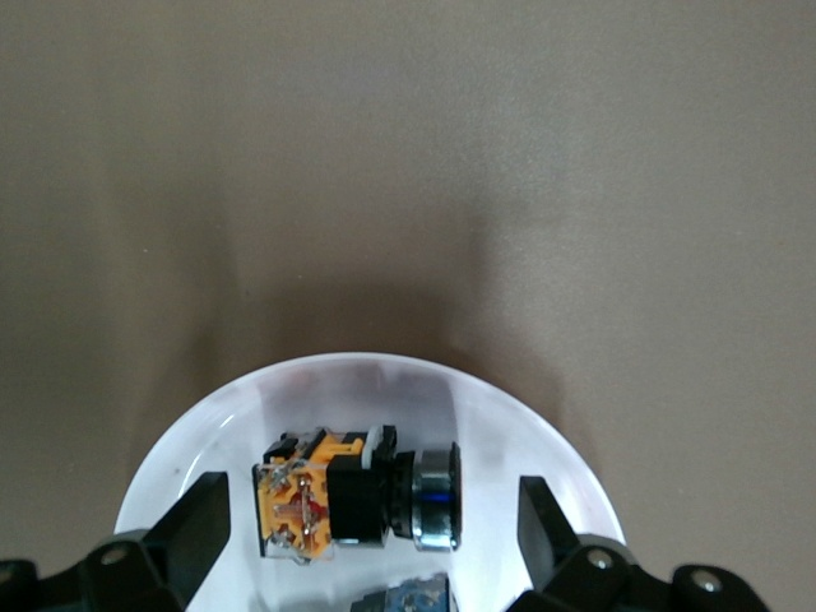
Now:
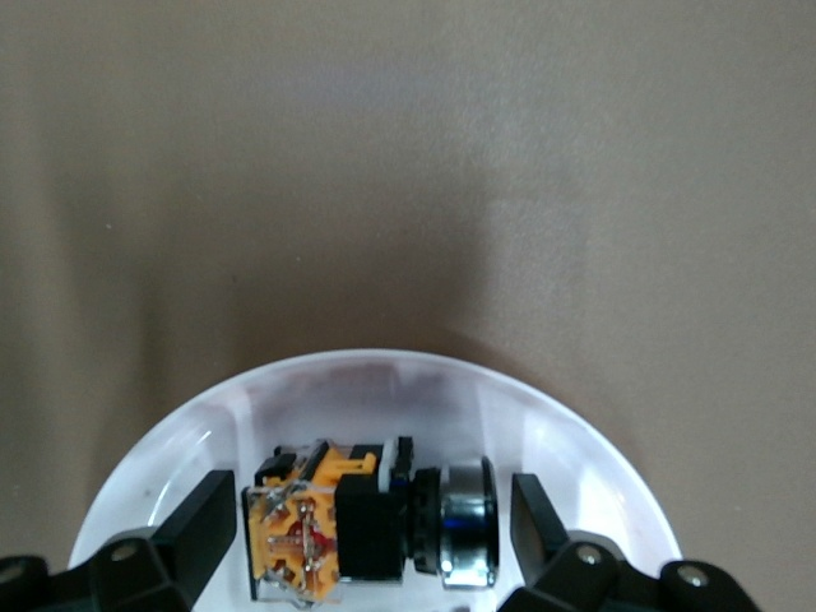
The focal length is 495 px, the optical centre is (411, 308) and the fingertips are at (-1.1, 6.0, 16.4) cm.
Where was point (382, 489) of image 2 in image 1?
[365, 466]
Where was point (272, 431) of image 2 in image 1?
[280, 419]
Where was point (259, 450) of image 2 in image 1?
[269, 435]
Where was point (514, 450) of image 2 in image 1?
[482, 438]
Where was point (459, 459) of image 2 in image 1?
[434, 444]
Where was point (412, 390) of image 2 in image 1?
[396, 387]
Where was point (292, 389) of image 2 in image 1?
[296, 384]
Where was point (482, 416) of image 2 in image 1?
[456, 410]
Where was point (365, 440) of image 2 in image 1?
[356, 428]
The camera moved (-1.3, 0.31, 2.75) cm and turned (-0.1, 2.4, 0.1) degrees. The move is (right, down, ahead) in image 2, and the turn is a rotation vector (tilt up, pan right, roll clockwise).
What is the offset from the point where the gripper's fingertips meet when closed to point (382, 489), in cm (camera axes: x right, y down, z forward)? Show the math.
In image 1: (365, 466)
Lens distortion: small
Corrected for the turn = (365, 466) rotated by (0.1, -2.4, -0.1) degrees = (344, 466)
Parallax in x = 344 - 382 = -38 px
Pixels from centre = 344 - 411 = -67 px
Depth = (focal length * move right - pixels from centre * move ahead) / parallax = (495 * (-1.3) - (-67) * 2.75) / (-38) = (-643.5 - (-184.25)) / (-38) = -459.25 / (-38) = 12.1 cm
Right of the camera = (x - centre x) * depth / focal length = (382 - 411) * 12.1 / 495 = -0.7 cm
Down from the camera = (y - centre y) * depth / focal length = (489 - 308) * 12.1 / 495 = 4.4 cm
From the fingertips = (right, down, depth) - fingertips = (-0.7, 4.4, 12.1) - (-1.1, 6.0, 16.4) = (0.4, -1.6, -4.3) cm
Is that point where the fingertips would close? no
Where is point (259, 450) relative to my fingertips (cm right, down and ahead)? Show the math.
In image 1: (269, 435)
Lens distortion: small
Corrected for the turn = (269, 435) rotated by (0.1, -2.4, -0.1) degrees = (247, 436)
Parallax in y = 436 - 450 = -14 px
Pixels from centre = 436 - 308 = 128 px
Depth = (focal length * move down - pixels from centre * move ahead) / parallax = (495 * 0.31 - 128 * 2.75) / (-14) = (153.45 - 352) / (-14) = -198.55 / (-14) = 14.2 cm
Right of the camera = (x - centre x) * depth / focal length = (259 - 411) * 14.2 / 495 = -4.4 cm
Down from the camera = (y - centre y) * depth / focal length = (450 - 308) * 14.2 / 495 = 4.1 cm
From the fingertips = (right, down, depth) - fingertips = (-4.4, 4.1, 14.2) - (-1.1, 6.0, 16.4) = (-3.3, -1.9, -2.2) cm
Is that point where the fingertips would close? no
